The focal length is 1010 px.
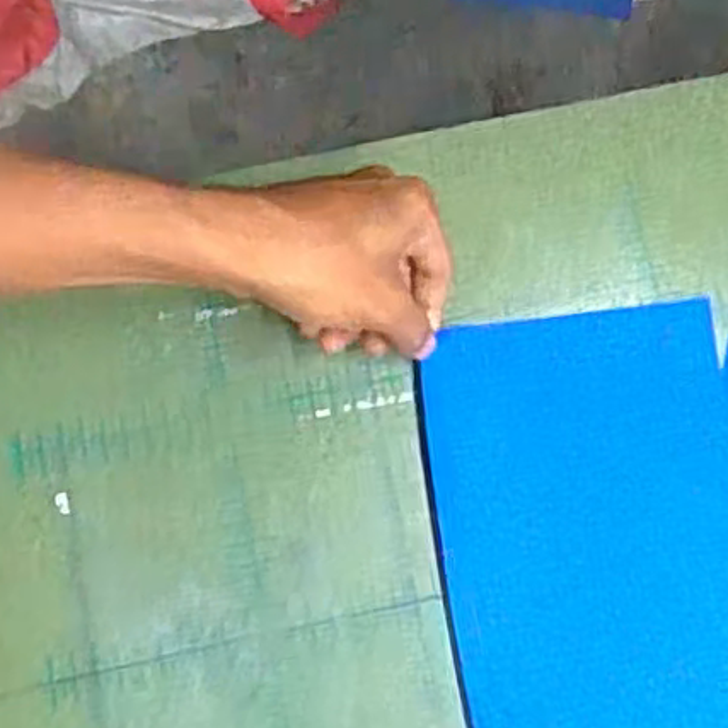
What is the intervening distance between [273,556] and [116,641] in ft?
0.260

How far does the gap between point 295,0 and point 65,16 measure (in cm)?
31.0

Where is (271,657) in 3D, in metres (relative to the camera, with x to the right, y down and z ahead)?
(-0.042, 0.134, 0.472)

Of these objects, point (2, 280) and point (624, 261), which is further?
point (624, 261)

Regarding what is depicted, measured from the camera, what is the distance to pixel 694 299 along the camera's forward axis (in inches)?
19.70

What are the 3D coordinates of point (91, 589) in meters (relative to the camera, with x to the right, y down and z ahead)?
(-0.126, 0.103, 0.474)

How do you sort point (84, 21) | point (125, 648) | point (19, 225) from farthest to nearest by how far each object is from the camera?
point (84, 21) > point (125, 648) > point (19, 225)

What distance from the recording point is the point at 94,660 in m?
0.467

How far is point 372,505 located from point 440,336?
86mm

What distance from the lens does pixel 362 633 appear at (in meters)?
0.473

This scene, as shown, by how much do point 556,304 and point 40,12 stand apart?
3.482 feet

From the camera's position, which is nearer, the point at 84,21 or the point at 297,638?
the point at 297,638

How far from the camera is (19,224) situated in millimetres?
353

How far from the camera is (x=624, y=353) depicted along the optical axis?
50.1cm

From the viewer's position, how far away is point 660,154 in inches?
20.02

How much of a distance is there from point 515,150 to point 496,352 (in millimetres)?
105

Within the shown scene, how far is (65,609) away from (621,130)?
0.357 metres

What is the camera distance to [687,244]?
50.5 centimetres

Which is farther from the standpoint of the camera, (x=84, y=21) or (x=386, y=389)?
(x=84, y=21)

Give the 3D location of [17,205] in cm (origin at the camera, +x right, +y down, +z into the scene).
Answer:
(-12.0, -5.5, 34.9)

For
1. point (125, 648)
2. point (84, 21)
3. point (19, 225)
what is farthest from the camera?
point (84, 21)

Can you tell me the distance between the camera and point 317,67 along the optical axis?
53.76 inches

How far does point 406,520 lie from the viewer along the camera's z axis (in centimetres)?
48.1
